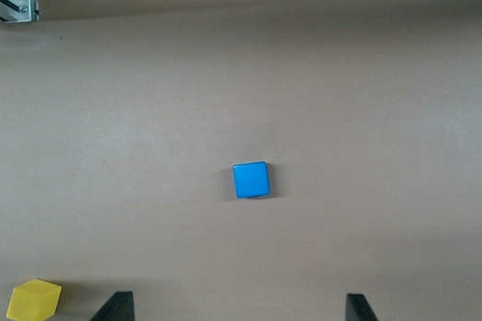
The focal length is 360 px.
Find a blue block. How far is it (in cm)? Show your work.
Pixel: (250, 180)
Opposite edges: (249, 162), (254, 198)
Apparent span = sqrt((254 - 249)^2 + (198 - 162)^2) = 36 px
Real span ≈ 5.4 cm
Distance = focal length * real span / apparent span = 360 * 5.4 / 36 = 54.0 cm
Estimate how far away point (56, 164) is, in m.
0.600
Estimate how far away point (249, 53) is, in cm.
58.5
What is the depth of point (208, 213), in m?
0.589
